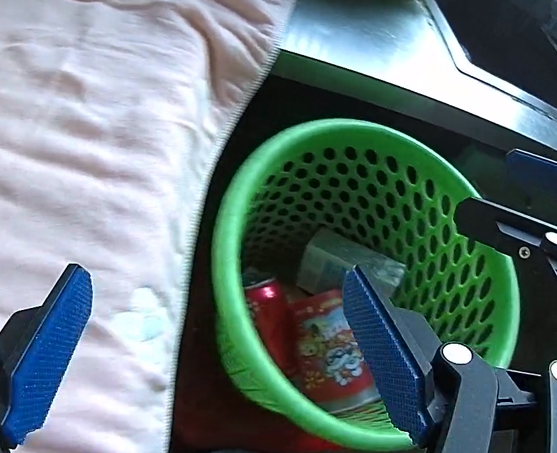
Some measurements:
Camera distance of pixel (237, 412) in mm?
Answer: around 426 mm
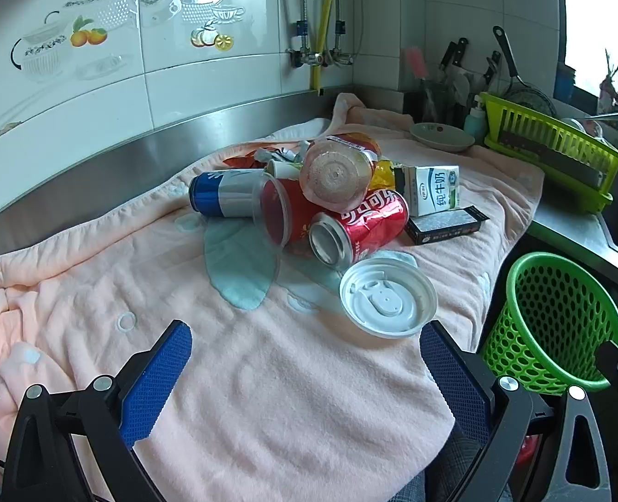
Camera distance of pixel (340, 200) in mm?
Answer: around 259 mm
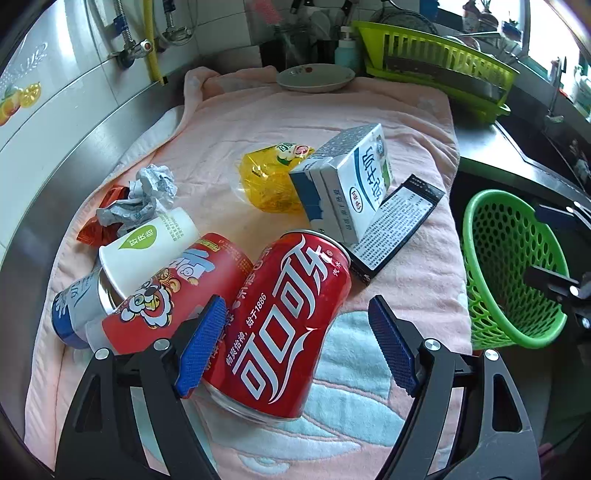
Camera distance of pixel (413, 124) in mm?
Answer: around 308 mm
